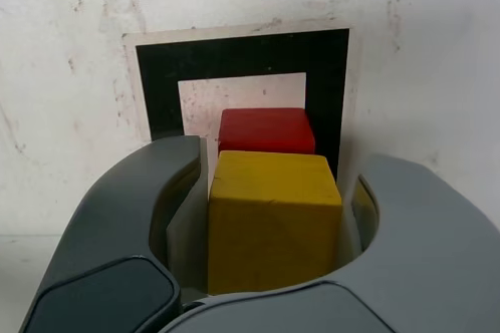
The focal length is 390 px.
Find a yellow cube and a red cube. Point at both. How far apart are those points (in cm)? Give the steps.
Yellow cube: pixel (273, 220), depth ≈ 11.3 cm
Red cube: pixel (267, 131), depth ≈ 16.7 cm
Difference in the image plane ≈ 3.5 cm
Depth difference = 16.7 − 11.3 = 5.4 cm
Straight-line distance = √(difference in the image plane² + depth difference²) = √(3.5² + 5.4²) = 6.4 cm
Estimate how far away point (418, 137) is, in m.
0.20
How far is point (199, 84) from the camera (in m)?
0.19
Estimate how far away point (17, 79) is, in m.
0.20
